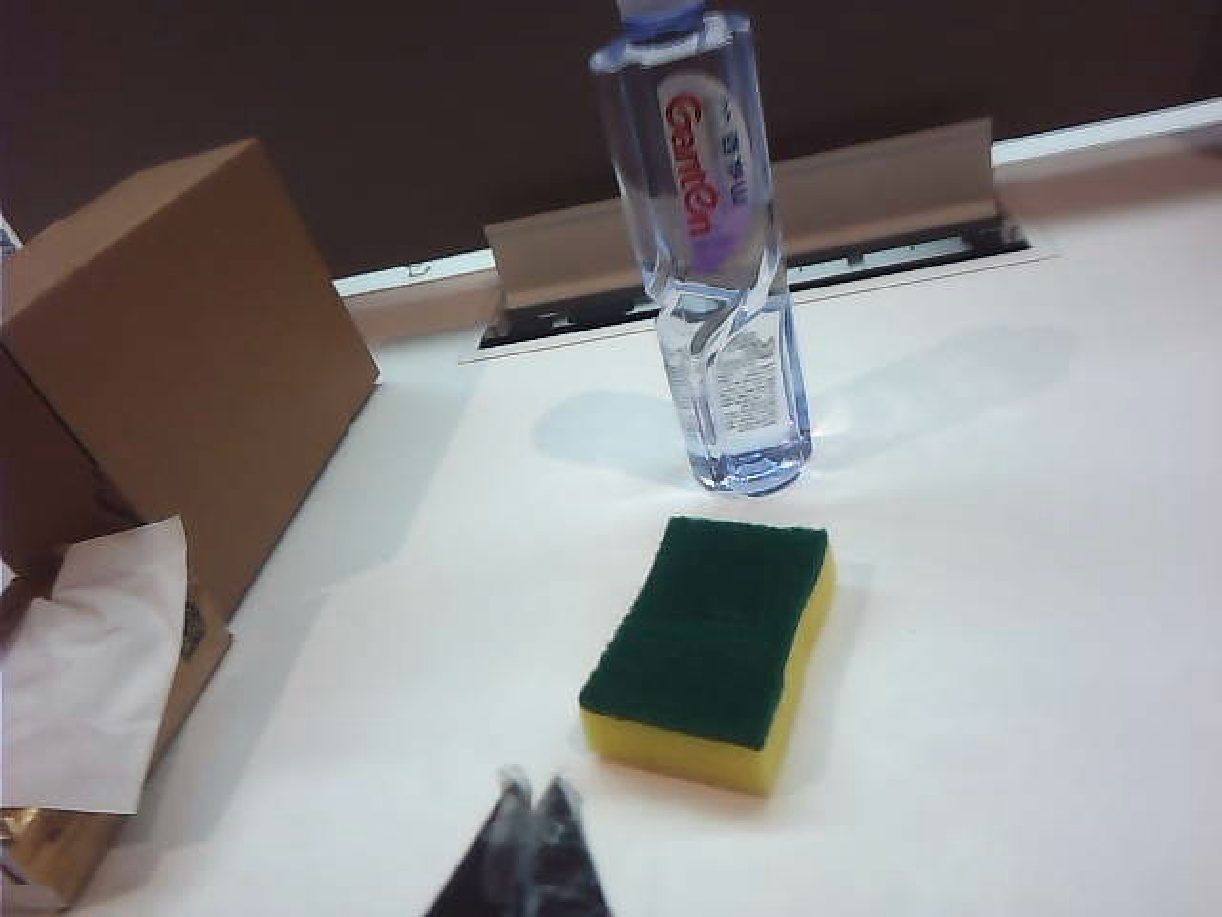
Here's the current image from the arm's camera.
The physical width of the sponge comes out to 68 millimetres.
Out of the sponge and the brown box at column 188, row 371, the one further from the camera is the brown box.
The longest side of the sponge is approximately 103 millimetres.
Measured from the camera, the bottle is 305 millimetres away.
